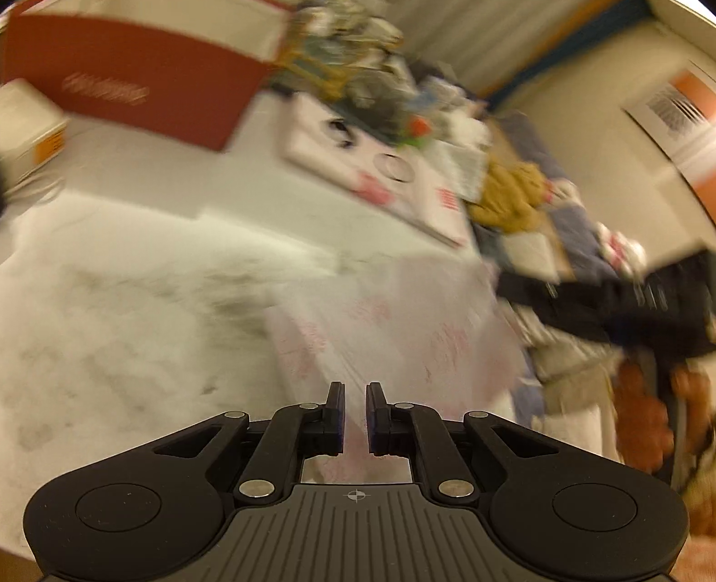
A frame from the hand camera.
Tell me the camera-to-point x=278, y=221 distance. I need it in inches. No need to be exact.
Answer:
12in
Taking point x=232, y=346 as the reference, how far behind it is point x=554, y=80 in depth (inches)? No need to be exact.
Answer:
57in
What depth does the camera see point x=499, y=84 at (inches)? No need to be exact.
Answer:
74in
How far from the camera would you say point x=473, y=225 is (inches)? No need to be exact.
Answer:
49in
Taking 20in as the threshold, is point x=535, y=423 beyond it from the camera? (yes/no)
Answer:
Yes
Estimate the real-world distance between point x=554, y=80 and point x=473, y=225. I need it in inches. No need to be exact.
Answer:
60in
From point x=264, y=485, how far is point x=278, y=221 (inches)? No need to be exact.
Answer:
10in
